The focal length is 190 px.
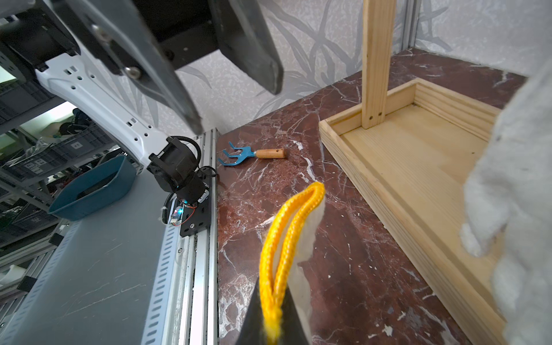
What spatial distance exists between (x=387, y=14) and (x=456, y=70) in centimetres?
32.2

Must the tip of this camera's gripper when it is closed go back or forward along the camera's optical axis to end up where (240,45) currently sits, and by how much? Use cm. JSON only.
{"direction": "forward", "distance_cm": 1.8}

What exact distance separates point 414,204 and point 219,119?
0.62 m

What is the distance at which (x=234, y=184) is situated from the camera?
0.49 m

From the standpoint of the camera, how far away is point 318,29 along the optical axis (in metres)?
0.60

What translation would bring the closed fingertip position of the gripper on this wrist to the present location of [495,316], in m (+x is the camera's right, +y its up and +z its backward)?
(0.200, -0.067, -0.076)

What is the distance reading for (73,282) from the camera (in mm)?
448

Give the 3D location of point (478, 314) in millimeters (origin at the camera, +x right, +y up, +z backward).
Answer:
(191, -120, -178)

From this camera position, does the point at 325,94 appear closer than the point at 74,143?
Yes

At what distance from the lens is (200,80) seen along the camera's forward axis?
24.69 inches

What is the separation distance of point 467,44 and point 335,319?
2.323ft

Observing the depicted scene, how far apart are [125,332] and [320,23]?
834mm

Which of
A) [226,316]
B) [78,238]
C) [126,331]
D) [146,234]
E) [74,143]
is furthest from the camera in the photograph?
[74,143]

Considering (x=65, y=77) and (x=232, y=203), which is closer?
(x=65, y=77)

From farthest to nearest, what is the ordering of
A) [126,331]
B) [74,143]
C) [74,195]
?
[74,143] > [74,195] > [126,331]

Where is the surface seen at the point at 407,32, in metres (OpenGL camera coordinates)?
(0.449, 0.431, -0.632)

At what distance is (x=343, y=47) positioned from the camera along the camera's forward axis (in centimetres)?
64.2

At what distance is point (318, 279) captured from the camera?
286mm

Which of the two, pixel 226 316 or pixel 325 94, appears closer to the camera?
pixel 226 316

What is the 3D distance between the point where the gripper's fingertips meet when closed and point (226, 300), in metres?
0.27

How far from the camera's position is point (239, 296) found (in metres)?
0.31

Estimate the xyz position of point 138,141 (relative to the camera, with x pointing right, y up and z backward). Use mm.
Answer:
(-240, 55, -356)

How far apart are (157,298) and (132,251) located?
0.510 feet

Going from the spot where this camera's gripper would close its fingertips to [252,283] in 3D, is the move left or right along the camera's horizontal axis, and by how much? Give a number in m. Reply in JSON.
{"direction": "left", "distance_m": 0.028}

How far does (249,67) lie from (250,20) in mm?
28

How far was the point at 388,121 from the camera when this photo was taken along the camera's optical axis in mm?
441

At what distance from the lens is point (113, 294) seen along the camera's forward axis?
38.8 cm
